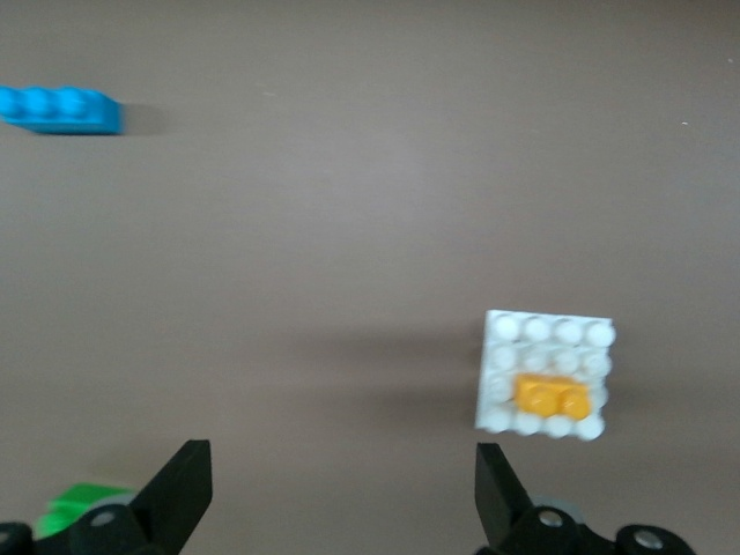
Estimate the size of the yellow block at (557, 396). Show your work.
Real size ≈ 6.6 cm
Edge pixels: (515, 393), (587, 399)
Apparent size = √((587 − 515)² + (399 − 393)²) = 72 px
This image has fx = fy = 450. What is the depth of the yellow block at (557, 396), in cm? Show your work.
Distance = focal length × real size / apparent size = 450 × 6.6 / 72 = 41.2 cm
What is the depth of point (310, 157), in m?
0.466
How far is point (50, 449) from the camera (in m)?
0.501
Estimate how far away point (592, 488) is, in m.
0.487
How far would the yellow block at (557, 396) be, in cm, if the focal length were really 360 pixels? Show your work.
Distance = focal length × real size / apparent size = 360 × 6.6 / 72 = 33.0 cm
